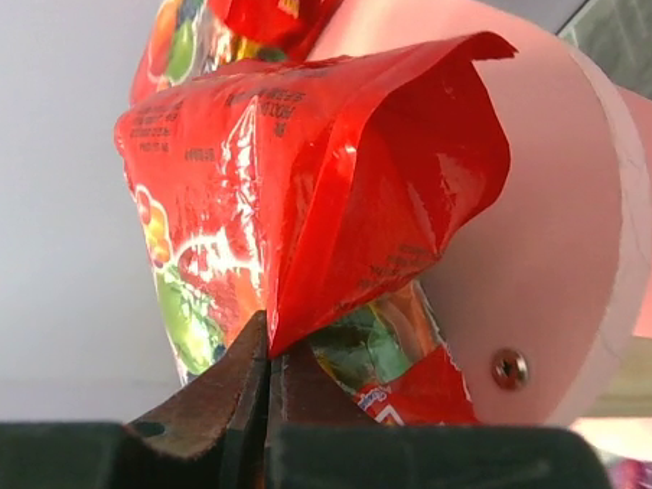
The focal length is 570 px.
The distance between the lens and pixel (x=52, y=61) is 51.2cm.
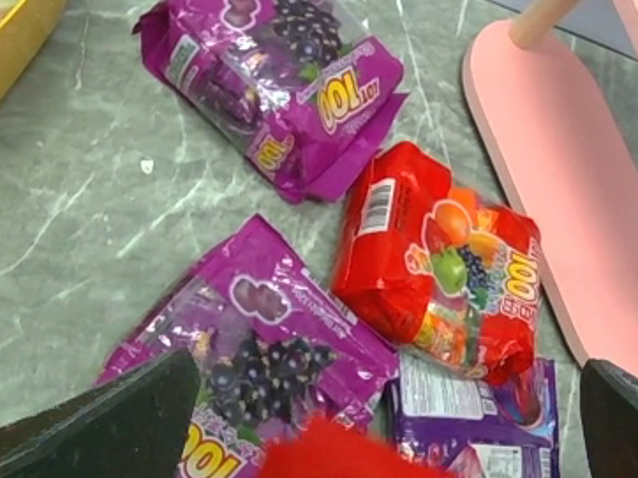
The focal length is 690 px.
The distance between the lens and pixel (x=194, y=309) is 39.2cm.
